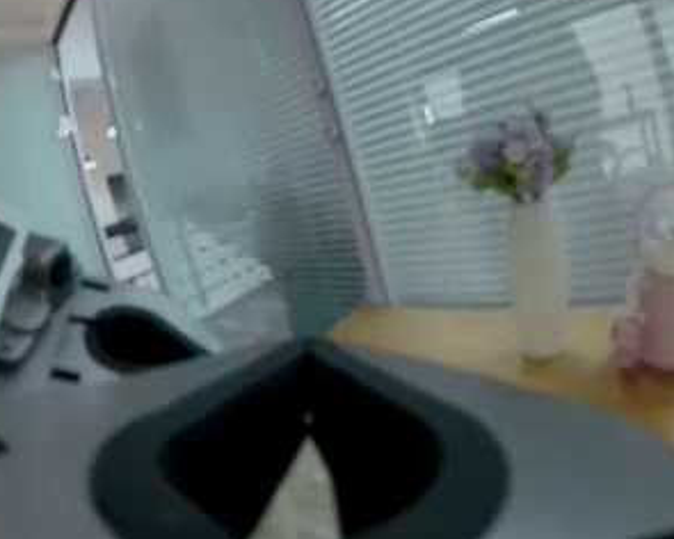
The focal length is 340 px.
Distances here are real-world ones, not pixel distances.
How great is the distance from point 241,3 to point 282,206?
49.5 centimetres

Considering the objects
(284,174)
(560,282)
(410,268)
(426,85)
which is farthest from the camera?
(284,174)

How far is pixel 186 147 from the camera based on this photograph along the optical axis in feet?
3.000

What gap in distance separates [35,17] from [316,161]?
240.6 centimetres

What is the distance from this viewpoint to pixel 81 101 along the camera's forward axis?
178.6cm

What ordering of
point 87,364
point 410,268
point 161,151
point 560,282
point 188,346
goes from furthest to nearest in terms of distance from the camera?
point 161,151, point 410,268, point 560,282, point 188,346, point 87,364

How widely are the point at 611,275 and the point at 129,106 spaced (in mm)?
1447

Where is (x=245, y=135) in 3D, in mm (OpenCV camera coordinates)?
(-220, -316, 764)

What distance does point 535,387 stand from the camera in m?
0.393

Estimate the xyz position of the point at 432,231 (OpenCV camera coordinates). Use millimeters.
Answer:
(172, -63, 611)

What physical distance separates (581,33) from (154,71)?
43.92 inches

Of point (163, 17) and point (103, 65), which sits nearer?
point (163, 17)

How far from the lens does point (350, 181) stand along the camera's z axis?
64.6 cm

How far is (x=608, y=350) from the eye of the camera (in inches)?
15.64

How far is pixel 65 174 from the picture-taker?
5.311 feet

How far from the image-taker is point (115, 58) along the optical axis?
0.986 meters

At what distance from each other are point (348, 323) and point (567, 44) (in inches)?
23.13

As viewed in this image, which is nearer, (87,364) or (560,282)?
(87,364)

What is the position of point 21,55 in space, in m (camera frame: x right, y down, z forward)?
(-1.915, -1.172, 1.312)

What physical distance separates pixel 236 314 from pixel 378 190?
2.155ft

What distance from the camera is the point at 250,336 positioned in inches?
42.39

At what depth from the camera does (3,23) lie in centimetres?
120.2

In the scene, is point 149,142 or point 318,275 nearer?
point 318,275
